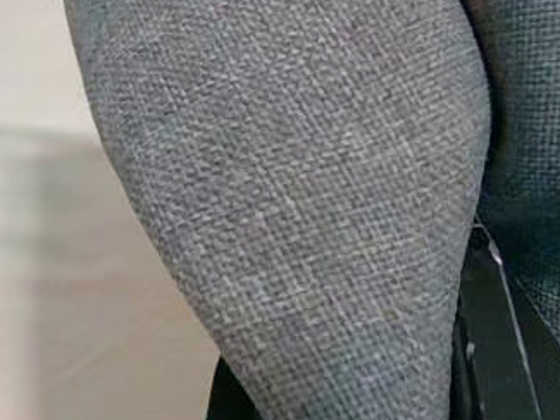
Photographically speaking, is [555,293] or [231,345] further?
[555,293]

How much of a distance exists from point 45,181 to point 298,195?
1.535 ft

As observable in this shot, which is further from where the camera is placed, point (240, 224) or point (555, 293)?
point (555, 293)

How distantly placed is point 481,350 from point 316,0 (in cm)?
3.9

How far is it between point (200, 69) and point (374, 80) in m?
0.017

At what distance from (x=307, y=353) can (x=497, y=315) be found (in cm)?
2.4

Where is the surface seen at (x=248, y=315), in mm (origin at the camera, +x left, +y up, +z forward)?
(3, -9, 63)

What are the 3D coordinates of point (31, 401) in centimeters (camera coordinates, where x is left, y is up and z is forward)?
(13.2, -10.2, 39.6)

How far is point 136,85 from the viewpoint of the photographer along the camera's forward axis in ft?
0.234

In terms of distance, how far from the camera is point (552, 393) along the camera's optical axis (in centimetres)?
6.8

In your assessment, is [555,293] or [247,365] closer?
[247,365]

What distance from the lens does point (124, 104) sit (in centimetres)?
7.2

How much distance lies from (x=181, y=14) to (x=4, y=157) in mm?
487

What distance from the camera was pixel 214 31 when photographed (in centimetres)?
7.0

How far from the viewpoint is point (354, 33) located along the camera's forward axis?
0.226ft

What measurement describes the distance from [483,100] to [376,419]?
0.036 meters

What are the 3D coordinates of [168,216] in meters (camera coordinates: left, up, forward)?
(0.010, 0.000, 0.067)

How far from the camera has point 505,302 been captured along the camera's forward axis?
0.076 metres

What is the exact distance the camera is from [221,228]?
2.55 inches

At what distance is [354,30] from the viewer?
0.069 metres

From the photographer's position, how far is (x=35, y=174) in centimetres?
50.8
